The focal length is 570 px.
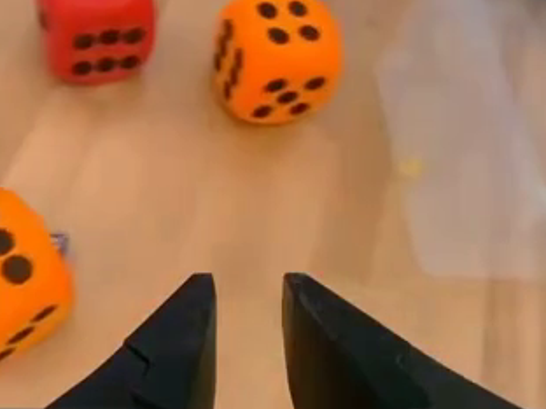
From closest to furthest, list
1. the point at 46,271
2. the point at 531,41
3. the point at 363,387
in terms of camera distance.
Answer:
the point at 363,387 < the point at 46,271 < the point at 531,41

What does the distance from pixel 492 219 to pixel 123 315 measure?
0.266 m

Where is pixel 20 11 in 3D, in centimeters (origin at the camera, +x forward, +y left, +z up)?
(49.3, 23.3, 17.9)

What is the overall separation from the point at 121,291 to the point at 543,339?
33.8 centimetres

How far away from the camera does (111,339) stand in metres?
0.371

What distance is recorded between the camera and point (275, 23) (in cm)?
45.8

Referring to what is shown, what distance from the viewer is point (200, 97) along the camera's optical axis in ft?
1.646

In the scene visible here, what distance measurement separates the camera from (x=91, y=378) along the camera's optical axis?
0.210 feet

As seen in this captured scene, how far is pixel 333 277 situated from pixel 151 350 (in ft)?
1.257

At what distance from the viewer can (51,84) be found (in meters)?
0.464

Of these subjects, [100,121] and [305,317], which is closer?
[305,317]

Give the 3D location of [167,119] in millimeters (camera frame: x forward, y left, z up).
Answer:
(477, 91, 73)

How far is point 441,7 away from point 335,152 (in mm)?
140

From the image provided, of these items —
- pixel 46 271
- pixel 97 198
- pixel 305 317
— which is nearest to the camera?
pixel 305 317

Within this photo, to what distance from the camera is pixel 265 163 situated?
48.0cm

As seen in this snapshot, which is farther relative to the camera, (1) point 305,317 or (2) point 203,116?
(2) point 203,116

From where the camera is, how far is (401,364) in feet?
0.238

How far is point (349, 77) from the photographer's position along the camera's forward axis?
0.565m

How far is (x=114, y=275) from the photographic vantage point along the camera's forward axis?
0.392m

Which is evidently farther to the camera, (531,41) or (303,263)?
(531,41)

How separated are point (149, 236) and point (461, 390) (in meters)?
0.365

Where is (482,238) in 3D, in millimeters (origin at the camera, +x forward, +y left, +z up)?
(444, -151, -25)

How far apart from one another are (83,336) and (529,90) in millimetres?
501
